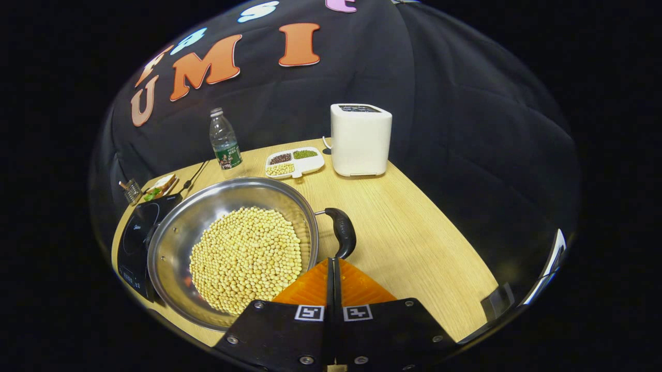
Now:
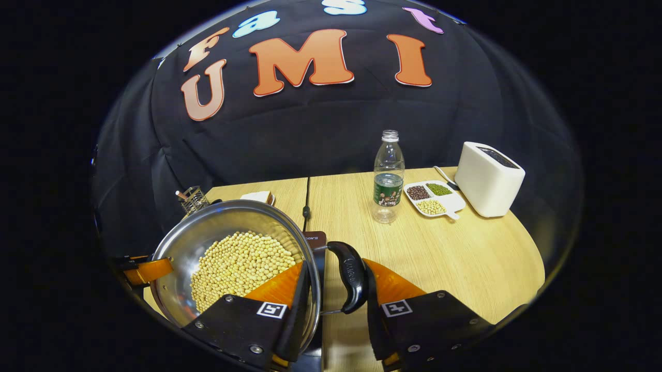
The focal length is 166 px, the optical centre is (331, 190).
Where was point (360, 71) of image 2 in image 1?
[247, 64]
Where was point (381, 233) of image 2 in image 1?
hidden
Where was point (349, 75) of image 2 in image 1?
[236, 70]
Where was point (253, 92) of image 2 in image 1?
[169, 98]
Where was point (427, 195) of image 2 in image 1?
[288, 160]
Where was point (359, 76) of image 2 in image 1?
[245, 69]
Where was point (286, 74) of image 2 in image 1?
[191, 80]
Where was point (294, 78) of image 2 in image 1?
[196, 82]
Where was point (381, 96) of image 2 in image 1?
[265, 81]
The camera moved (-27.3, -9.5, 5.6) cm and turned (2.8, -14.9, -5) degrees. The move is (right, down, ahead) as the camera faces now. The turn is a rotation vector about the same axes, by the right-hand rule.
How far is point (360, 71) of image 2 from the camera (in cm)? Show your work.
In image 1: (247, 64)
Lens distortion: too large to triangulate
Depth ≈ 45.1 cm
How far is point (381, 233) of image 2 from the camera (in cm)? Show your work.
In image 1: hidden, so can't triangulate
Depth ≈ 35.2 cm
